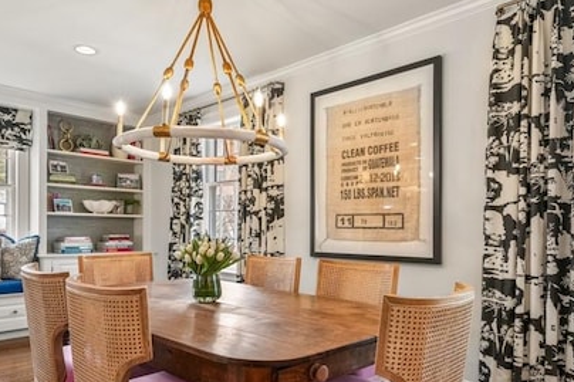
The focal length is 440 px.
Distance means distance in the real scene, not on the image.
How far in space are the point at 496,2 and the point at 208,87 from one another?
2.64m

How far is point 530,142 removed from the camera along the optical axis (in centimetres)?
245

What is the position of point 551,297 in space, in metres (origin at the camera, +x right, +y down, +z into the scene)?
(1.34, 0.55, 2.26)

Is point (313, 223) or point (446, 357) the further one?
point (313, 223)

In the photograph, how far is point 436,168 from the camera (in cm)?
290

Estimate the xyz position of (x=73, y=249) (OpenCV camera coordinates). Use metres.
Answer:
(-2.37, 0.65, 4.73)

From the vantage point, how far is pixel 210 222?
4.82m

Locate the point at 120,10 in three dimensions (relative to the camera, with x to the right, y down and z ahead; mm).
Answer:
(-1062, -1129, 2872)

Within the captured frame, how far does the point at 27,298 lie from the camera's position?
1864mm

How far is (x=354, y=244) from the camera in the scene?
3.29 meters

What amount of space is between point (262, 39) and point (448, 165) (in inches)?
62.7

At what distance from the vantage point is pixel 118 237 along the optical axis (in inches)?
204

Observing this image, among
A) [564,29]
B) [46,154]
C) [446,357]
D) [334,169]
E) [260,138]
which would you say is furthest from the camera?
[46,154]

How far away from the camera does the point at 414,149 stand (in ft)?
9.97

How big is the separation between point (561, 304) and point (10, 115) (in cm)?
497

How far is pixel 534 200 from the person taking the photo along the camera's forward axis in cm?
238

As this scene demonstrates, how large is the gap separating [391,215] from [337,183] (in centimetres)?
53

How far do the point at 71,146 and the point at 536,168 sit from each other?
449 centimetres

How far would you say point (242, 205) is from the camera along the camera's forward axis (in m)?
4.06

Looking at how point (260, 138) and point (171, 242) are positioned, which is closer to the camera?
point (260, 138)

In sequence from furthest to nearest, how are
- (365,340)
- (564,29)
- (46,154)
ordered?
(46,154) → (564,29) → (365,340)

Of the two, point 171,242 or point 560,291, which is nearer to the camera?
point 560,291

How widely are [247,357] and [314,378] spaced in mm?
246
